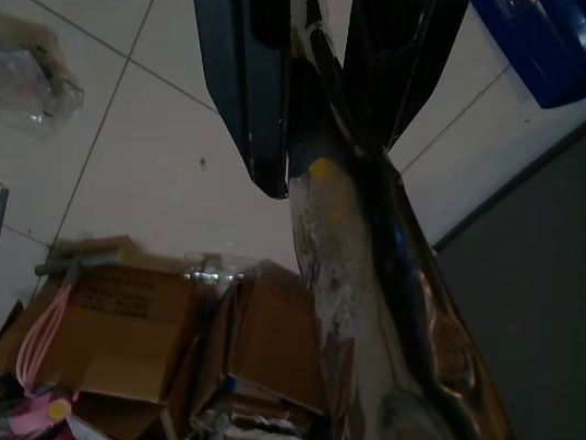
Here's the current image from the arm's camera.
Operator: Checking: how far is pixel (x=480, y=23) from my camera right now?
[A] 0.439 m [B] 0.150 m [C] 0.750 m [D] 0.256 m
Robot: [C] 0.750 m
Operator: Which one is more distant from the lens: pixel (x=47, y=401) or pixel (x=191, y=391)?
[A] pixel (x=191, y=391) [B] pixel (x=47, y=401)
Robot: [A] pixel (x=191, y=391)
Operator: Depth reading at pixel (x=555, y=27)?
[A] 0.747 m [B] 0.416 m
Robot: [A] 0.747 m
